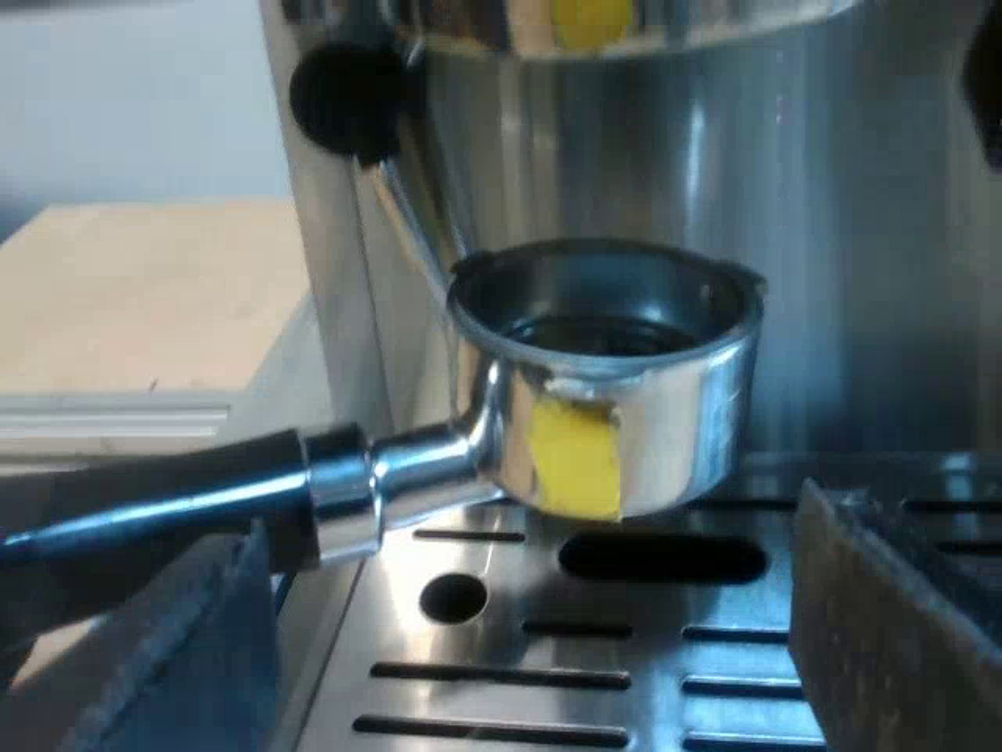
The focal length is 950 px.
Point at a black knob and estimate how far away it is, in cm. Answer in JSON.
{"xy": [345, 94], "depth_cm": 23.7}
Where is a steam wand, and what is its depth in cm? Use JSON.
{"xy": [404, 221], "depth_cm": 25.5}
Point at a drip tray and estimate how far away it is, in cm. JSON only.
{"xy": [627, 660], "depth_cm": 24.0}
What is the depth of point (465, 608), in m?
0.262
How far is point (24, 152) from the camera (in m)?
0.745
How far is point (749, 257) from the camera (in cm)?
26.5
